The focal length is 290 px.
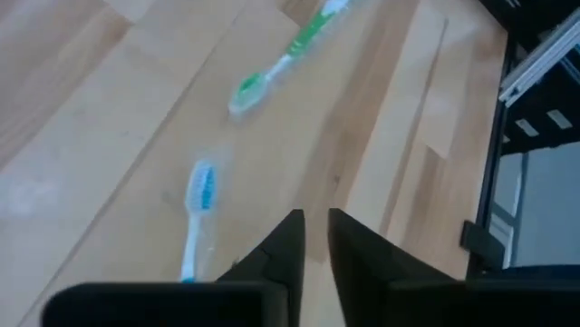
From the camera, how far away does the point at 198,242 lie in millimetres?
165

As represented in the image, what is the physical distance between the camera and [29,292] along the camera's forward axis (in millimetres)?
131

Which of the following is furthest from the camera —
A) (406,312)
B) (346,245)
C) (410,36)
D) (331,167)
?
(410,36)

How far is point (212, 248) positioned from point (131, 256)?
4.1cm

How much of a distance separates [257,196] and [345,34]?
6.24 inches

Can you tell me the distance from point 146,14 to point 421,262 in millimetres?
197

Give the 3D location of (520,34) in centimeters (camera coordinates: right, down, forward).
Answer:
(28.9, -16.7, 36.7)

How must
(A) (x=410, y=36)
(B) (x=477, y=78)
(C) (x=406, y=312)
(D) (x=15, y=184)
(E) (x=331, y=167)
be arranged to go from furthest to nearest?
(B) (x=477, y=78) > (A) (x=410, y=36) > (E) (x=331, y=167) > (D) (x=15, y=184) > (C) (x=406, y=312)

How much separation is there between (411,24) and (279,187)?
0.725ft

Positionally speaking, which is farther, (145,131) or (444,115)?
(444,115)

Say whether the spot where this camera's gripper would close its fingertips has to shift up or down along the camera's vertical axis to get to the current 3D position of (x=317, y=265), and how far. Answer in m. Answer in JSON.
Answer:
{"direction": "down", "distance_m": 0.047}

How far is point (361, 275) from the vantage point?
0.070 metres

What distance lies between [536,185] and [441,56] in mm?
2201

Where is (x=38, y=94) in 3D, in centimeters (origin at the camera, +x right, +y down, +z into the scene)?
(-12.7, -3.6, 14.5)

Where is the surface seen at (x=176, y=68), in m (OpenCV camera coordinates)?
(-0.071, -0.060, 0.178)

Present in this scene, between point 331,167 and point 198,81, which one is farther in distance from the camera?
point 331,167

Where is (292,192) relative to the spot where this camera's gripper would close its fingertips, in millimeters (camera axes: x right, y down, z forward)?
(-10, -2, 88)

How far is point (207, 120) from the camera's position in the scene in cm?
18.1

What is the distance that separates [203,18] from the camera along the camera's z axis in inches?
7.56

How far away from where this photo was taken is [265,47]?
0.209m

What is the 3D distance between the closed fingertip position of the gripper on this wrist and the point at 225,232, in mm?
83

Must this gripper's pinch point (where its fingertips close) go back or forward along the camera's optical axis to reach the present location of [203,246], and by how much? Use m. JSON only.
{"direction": "forward", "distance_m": 0.057}

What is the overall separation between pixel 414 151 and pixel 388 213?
0.065 metres

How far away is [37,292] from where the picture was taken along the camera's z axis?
13.2 cm

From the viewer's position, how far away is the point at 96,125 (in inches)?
6.06

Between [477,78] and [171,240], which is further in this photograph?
[477,78]

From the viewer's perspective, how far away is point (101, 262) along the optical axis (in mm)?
144
